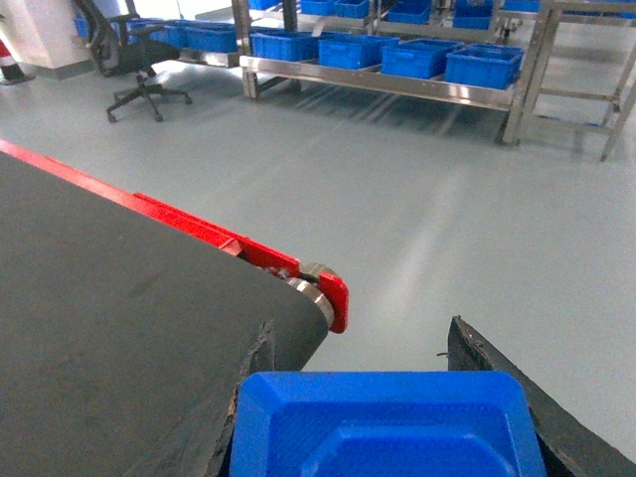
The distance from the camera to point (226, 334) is 42.8 cm.
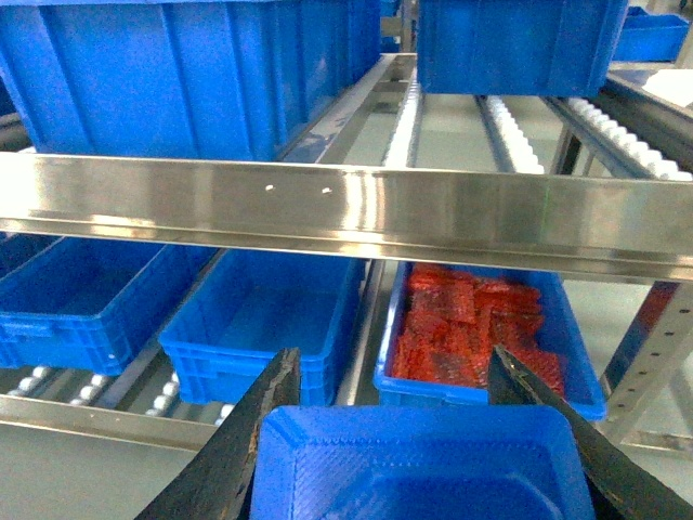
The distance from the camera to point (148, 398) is 92.0 cm.
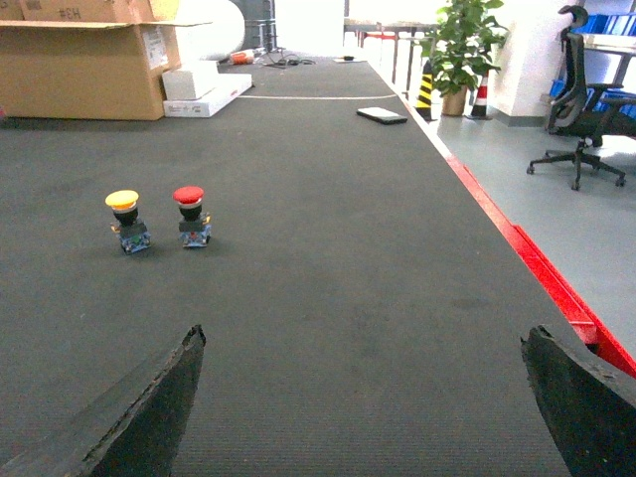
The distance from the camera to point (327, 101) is 140.7 cm.
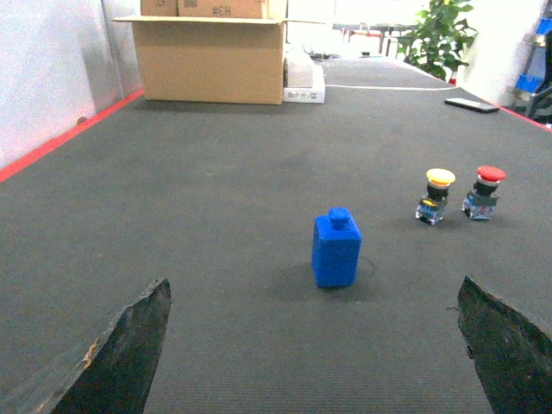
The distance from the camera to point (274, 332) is 36.0 cm.
